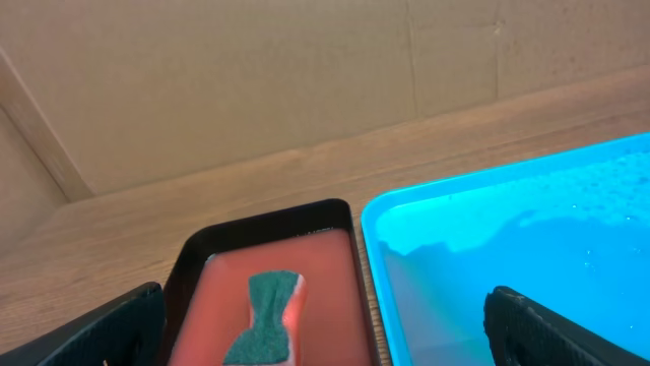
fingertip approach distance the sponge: 8.9 cm
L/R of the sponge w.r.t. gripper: left
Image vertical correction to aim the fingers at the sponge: down
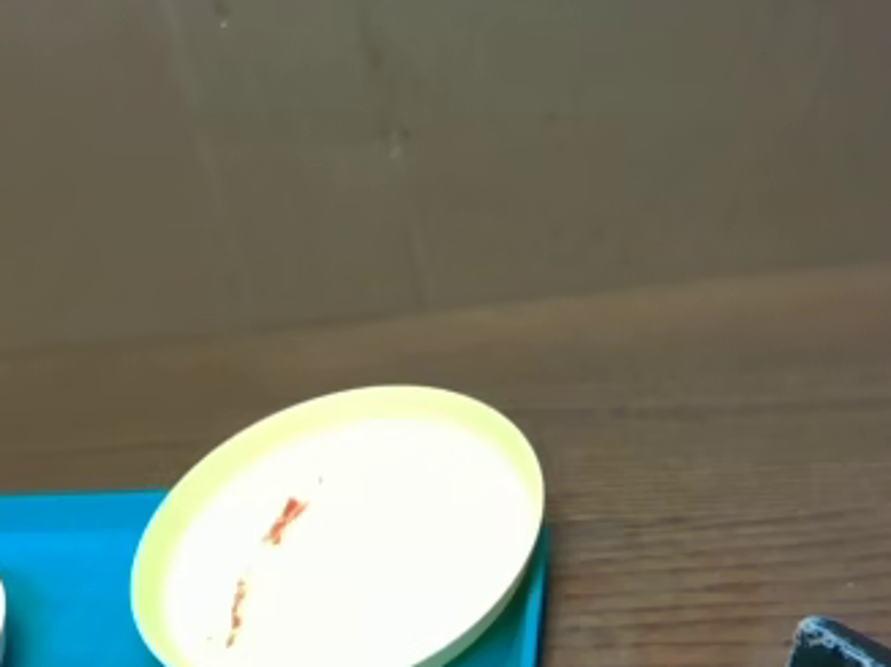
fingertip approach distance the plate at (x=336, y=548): 25.1 cm
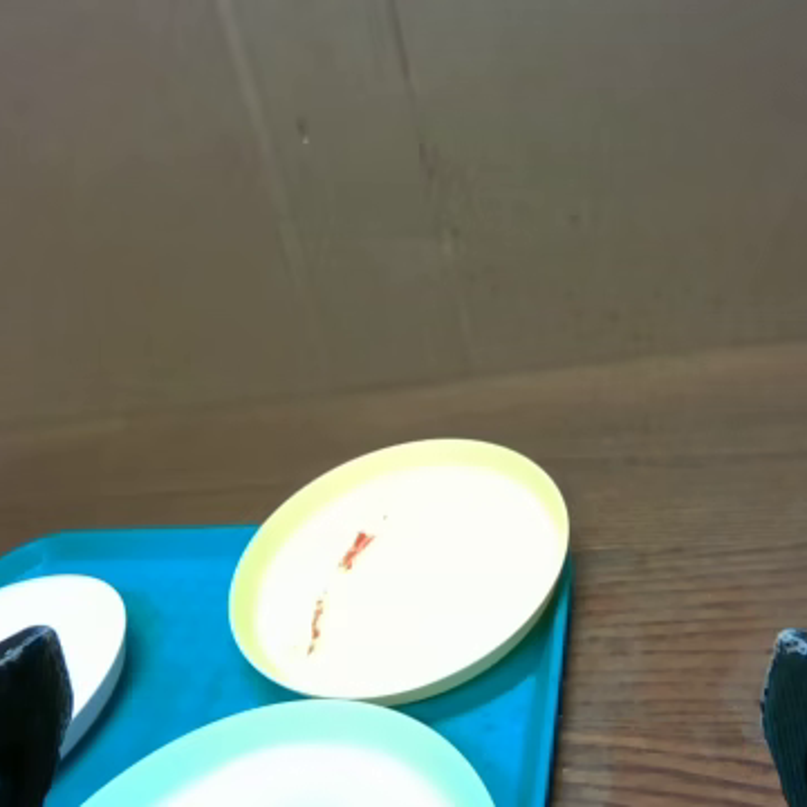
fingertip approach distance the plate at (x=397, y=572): 25.1 cm
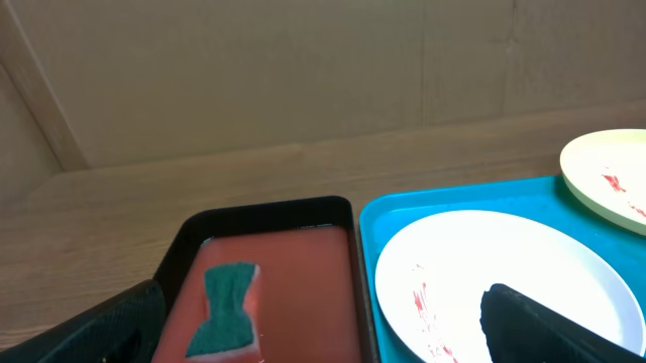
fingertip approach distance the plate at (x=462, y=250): 18.7 cm
